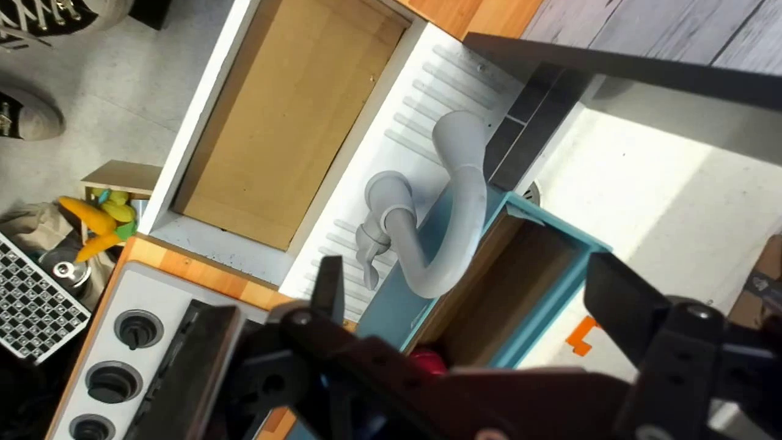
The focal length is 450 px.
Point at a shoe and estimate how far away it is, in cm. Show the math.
Location: (39, 120)
Edges: (32, 93), (32, 140)
Apparent span = 140 - 93 = 47 px
Real span: about 9.2 cm
Distance from the camera = focal length * real span / apparent span = 450 * 9.2 / 47 = 88.1 cm
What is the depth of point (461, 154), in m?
0.283
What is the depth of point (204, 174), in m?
0.526
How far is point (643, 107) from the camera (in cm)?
25.7
